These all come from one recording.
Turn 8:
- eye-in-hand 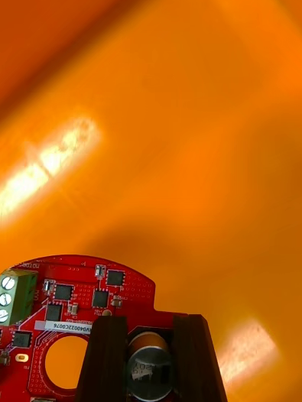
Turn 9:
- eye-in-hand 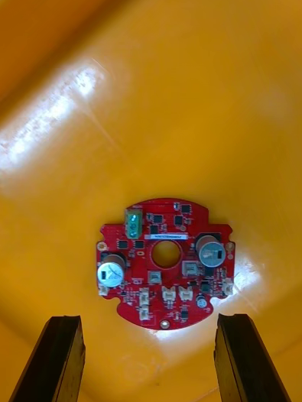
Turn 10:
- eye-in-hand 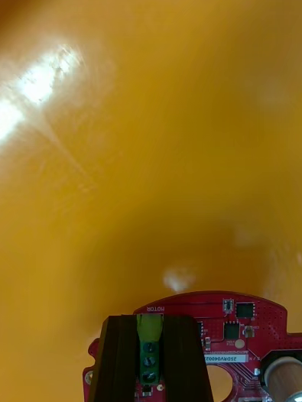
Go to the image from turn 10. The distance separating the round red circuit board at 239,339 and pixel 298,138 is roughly 0.077 m.
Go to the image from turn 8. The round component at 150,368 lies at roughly 0.092 m from the camera.
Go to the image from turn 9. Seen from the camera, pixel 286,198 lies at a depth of 0.195 m.
